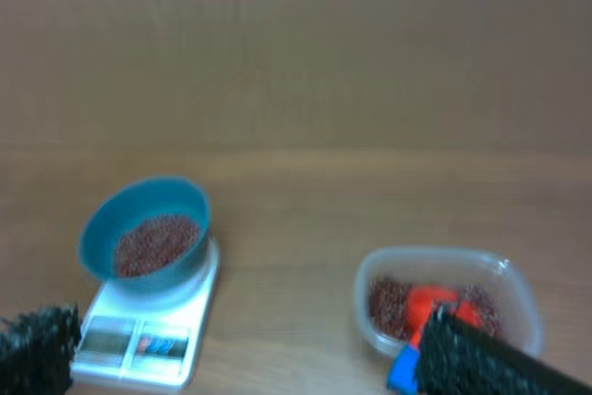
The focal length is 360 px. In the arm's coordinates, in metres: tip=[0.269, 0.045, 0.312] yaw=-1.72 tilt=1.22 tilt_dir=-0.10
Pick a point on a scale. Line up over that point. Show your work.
Scale: pixel (141, 327)
Going straight down, the gripper lands: below the picture
Error right in the picture ~ -0.183 m
Error up in the picture ~ 0.152 m
Picture right, in the arm's axes = (cos(yaw), sin(yaw)) = (cos(-1.72), sin(-1.72)) = (-0.149, -0.989)
Picture up, in the arm's axes = (-sin(yaw), cos(yaw)) = (0.989, -0.149)
Move = error right * picture right + error up * picture up = -0.183 * (-0.149, -0.989) + 0.152 * (0.989, -0.149) = (0.178, 0.158) m
New position = tip + move = (0.269, 0.045) + (0.178, 0.158) = (0.447, 0.203) m
Length of the move = sqrt(0.178**2 + 0.158**2) = 0.238 m
Lined up before the move (within 0.02 m)? 0.238 >= 0.02, so no
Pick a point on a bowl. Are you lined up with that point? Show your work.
Bowl: pixel (159, 195)
Going straight down, the gripper lands: below the picture
Error right in the picture ~ -0.172 m
Error up in the picture ~ 0.318 m
Picture right, in the arm's axes = (cos(yaw), sin(yaw)) = (cos(-1.72), sin(-1.72)) = (-0.149, -0.989)
Picture up, in the arm's axes = (-sin(yaw), cos(yaw)) = (0.989, -0.149)
Move = error right * picture right + error up * picture up = -0.172 * (-0.149, -0.989) + 0.318 * (0.989, -0.149) = (0.340, 0.123) m
New position = tip + move = (0.269, 0.045) + (0.340, 0.123) = (0.609, 0.168) m
Length of the move = sqrt(0.340**2 + 0.123**2) = 0.362 m
Lined up (within 0.02 m)? 0.362 >= 0.02, so no
